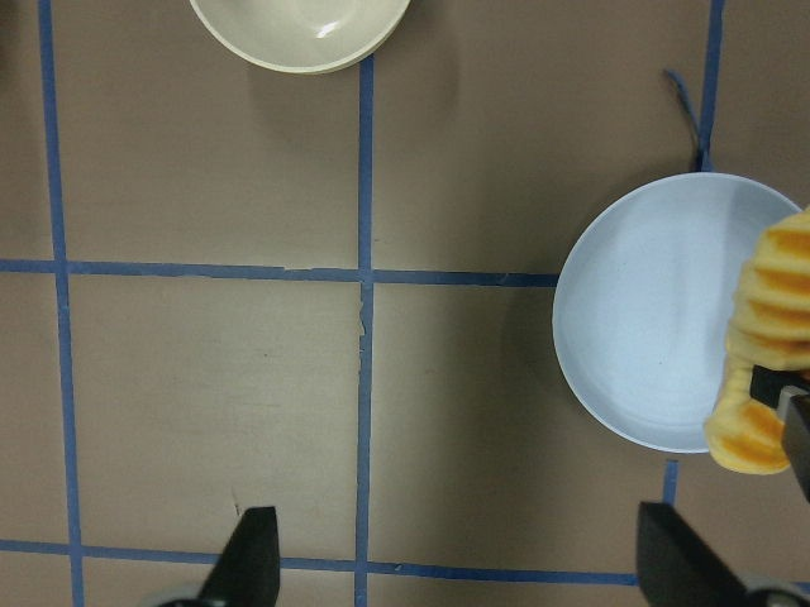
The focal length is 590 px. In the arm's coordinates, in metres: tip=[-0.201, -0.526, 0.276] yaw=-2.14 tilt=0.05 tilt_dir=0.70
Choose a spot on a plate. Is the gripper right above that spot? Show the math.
Plate: at (648, 278)
Spot straight below the gripper: (444, 342)
Gap right in the picture ≈ 0.152 m
Gap up in the picture ≈ 0.047 m
Picture right, in the arm's axes = (cos(yaw), sin(yaw)) = (cos(-2.14), sin(-2.14)) = (-0.539, -0.842)
Picture up, in the arm's axes = (-sin(yaw), cos(yaw)) = (0.842, -0.539)
Move = gap right · picture right + gap up · picture up = 0.152 · (-0.539, -0.842) + 0.047 · (0.842, -0.539) = (-0.042, -0.153) m
Target = tip + move = (-0.201, -0.526) + (-0.042, -0.153) = (-0.243, -0.679) m
Length of the move = √((-0.042)² + (-0.153)²) = 0.159 m
Lined up (within 0.02 m)? 0.159 ≥ 0.02, so no
